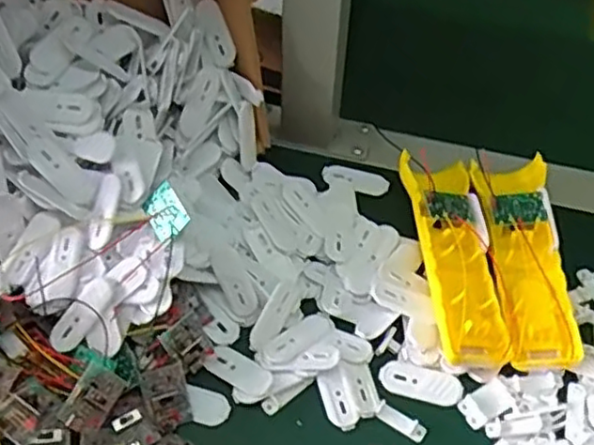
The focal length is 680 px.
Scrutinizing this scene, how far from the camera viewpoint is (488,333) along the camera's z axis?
41.4cm

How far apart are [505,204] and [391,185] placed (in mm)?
82

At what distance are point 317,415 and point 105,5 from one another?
0.29 metres

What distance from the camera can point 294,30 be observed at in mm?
442

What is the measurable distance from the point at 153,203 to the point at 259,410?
0.14 meters

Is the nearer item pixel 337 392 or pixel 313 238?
pixel 337 392

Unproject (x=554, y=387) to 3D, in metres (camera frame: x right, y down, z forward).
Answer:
(0.157, 0.101, 0.417)

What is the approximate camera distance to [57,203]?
41.1cm

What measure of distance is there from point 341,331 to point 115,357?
14.0 cm

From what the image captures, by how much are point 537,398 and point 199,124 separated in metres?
0.28

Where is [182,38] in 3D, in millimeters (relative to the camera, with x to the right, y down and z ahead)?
(-73, -117, 431)

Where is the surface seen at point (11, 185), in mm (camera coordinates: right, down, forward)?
(-173, -23, 410)

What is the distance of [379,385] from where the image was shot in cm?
41.9

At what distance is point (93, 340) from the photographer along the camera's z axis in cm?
39.1

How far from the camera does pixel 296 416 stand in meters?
0.41

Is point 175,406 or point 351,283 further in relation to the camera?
point 351,283

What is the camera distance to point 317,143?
1.710ft

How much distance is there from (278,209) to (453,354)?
0.487 feet

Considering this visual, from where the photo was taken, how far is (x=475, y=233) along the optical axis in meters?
0.46

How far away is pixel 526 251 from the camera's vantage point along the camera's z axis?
1.454 ft
